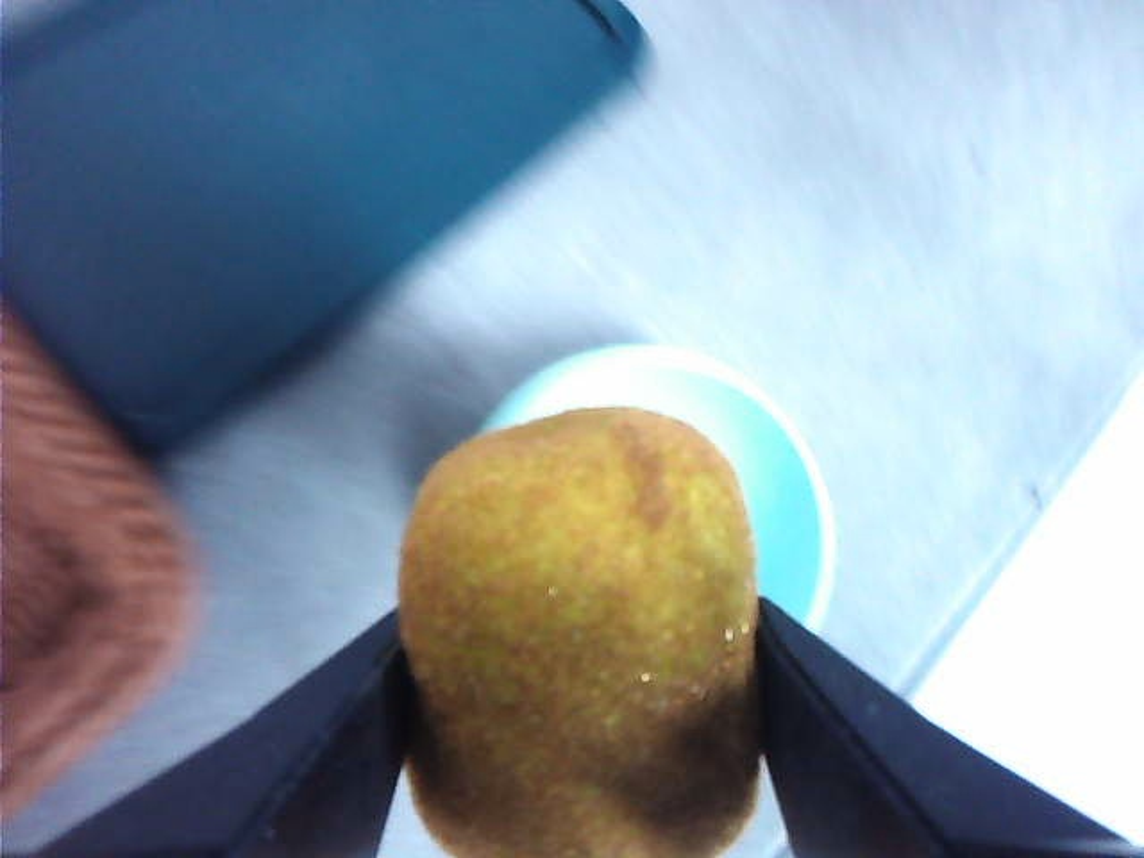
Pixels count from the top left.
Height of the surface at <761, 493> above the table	3.8 centimeters
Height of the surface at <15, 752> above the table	5.8 centimeters
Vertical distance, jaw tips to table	17.2 centimeters
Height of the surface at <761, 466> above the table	3.9 centimeters
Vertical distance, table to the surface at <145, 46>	0.0 centimeters
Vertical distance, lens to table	29.5 centimeters
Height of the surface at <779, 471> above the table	4.4 centimeters
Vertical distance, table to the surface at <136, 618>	6.0 centimeters
